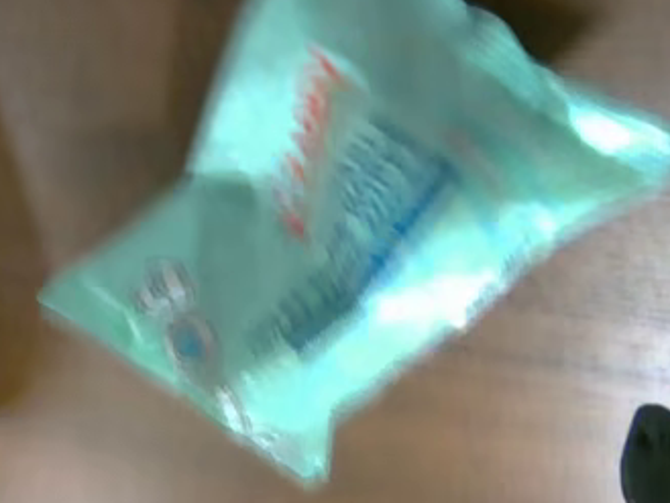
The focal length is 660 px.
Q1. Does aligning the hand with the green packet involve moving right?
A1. Yes.

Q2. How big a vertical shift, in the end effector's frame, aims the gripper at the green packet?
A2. The green packet is 0.027 m up.

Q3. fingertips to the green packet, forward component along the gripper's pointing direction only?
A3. Around 0.037 m forward.

